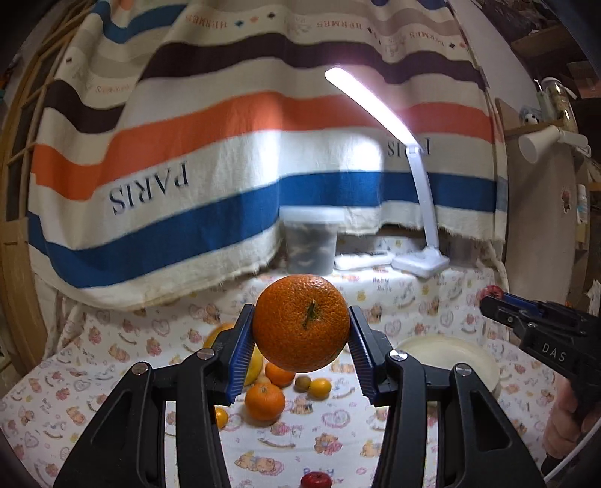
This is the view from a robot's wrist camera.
**Question:** Camera distance of the point at (147,377)? A rough figure will do.
**Answer:** 6cm.

**Question:** is the point at (131,274) further away than 20cm from cam
Write 1 for yes and 0 for no.
**Answer:** 1

**Question:** If I'm looking through this camera, how far away is the point at (321,84)? A rough figure will do.
**Answer:** 33cm.

**Question:** How far is the point at (177,163) from me, looking through this camera? A rough figure will do.
**Answer:** 27cm.

**Question:** From this vantage point, how far off is the point at (252,183)? A rough figure will do.
**Answer:** 29cm.

